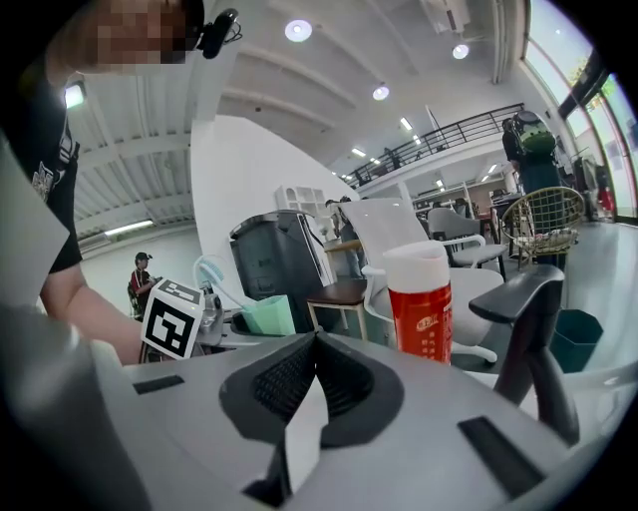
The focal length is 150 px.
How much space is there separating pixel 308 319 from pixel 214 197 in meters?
1.34

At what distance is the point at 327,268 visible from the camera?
4.310 ft

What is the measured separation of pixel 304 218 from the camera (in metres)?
1.23

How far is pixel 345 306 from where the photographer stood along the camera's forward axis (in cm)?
72.6

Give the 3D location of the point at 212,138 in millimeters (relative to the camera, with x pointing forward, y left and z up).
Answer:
(1099, 1079, 1204)

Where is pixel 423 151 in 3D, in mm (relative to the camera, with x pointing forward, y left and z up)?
(3903, -3538, 3604)

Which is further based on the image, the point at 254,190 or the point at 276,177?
the point at 276,177

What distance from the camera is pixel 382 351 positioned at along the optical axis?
0.221ft

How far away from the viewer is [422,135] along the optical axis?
3.75 meters

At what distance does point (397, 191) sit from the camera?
16.757 ft

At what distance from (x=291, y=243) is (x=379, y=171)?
19.423 ft

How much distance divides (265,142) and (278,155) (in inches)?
14.17

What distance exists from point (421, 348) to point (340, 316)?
3.697ft

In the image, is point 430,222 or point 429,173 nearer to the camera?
point 430,222

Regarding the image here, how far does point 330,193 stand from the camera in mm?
3365

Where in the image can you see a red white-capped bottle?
[422,298]

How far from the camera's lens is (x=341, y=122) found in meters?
4.79

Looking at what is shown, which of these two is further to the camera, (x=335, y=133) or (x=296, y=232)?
(x=335, y=133)
